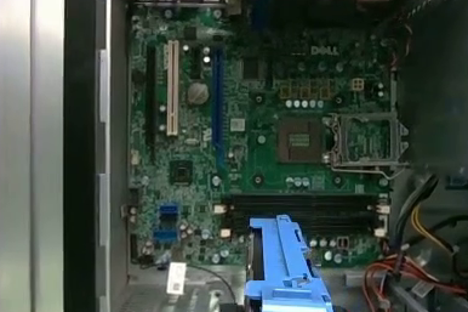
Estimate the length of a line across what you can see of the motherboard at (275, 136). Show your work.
Physical size ≈ 25.0 cm
Edges: (130, 135), (405, 138)
Apparent size = sqrt((405 - 130)^2 + (138 - 135)^2) = 275 px
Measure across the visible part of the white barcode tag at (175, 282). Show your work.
Physical size ≈ 2.6 cm
Edges: (174, 294), (178, 262)
Apparent size = sqrt((178 - 174)^2 + (294 - 262)^2) = 32 px
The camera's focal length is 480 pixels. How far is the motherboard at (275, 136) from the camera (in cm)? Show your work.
Depth = focal length * physical size / apparent size = 480 * 25.0 / 275 = 43.6 cm
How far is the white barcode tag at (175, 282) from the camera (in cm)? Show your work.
Depth = focal length * physical size / apparent size = 480 * 2.6 / 32 = 39.0 cm
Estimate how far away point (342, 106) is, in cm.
45.0
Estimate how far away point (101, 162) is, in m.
0.294
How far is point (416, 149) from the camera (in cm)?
40.9
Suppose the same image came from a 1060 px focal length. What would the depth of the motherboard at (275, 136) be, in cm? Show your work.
Depth = focal length * physical size / apparent size = 1060 * 25.0 / 275 = 96.4 cm
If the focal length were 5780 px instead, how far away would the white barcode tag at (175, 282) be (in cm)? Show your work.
Depth = focal length * physical size / apparent size = 5780 * 2.6 / 32 = 469.6 cm
